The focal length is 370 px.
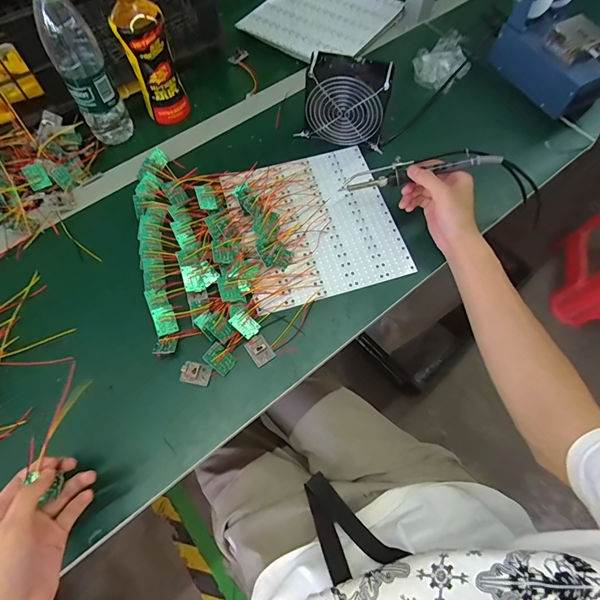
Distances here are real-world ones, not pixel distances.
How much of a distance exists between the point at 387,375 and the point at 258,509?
75.4 centimetres

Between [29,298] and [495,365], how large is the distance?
60.6 centimetres

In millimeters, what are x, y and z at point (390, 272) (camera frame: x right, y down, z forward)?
(126, -38, 513)

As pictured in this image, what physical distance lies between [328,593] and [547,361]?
1.118 ft

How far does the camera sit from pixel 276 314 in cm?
48.4

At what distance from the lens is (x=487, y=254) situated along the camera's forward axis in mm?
480

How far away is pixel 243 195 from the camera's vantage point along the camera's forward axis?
52.6 cm

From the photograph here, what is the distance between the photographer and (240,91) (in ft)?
2.618

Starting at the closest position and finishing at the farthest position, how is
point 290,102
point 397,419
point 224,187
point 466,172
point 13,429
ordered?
point 13,429 < point 466,172 < point 224,187 < point 290,102 < point 397,419

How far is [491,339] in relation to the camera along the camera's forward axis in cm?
45.9

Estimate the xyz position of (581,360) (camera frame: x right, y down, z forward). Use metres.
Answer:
(1.061, 0.227, 1.385)

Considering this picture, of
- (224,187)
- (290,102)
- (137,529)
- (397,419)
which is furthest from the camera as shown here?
(397,419)

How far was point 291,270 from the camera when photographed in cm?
51.1

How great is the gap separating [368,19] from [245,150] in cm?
38.9

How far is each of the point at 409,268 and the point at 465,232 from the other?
85 millimetres

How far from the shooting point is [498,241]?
4.174 feet

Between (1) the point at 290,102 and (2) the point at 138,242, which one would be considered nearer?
(2) the point at 138,242

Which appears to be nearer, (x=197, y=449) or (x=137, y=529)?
(x=197, y=449)

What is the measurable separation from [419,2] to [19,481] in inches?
37.25

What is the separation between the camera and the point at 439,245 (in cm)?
52.1

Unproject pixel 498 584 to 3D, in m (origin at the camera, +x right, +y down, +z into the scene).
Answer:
(0.167, 0.239, 0.309)

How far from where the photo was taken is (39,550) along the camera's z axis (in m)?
0.332

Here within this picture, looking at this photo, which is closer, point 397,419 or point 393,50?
point 393,50
